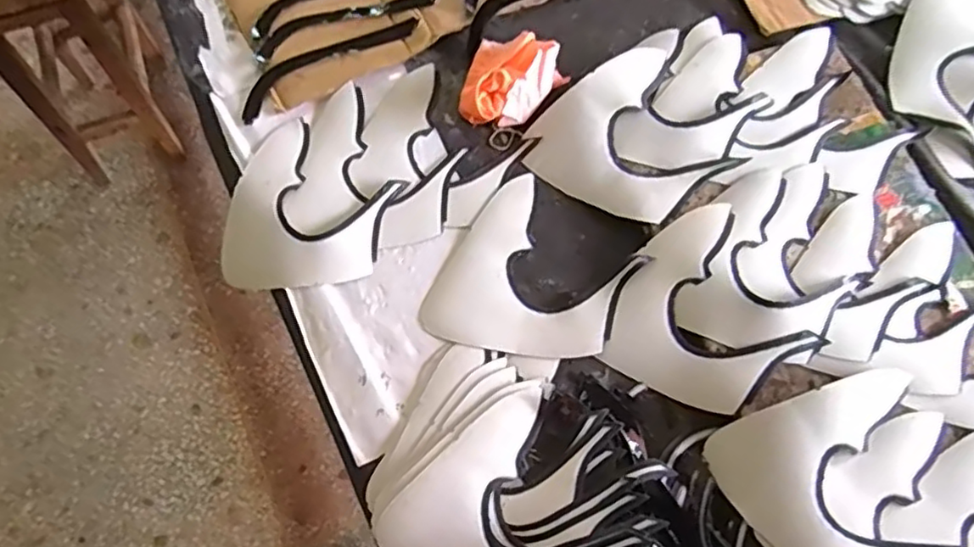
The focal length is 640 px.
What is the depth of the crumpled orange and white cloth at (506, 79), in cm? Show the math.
Endpoints: (464, 79), (568, 79)
Physical size: about 11.1 cm
Apparent size = 568 - 464 = 104 px
Depth = focal length * physical size / apparent size = 640 * 11.1 / 104 = 68.3 cm
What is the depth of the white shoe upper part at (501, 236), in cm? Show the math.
Endpoints: (531, 173), (432, 335)
Physical size: about 18.8 cm
Apparent size = sqrt((531 - 432)^2 + (335 - 173)^2) = 190 px
Depth = focal length * physical size / apparent size = 640 * 18.8 / 190 = 63.3 cm
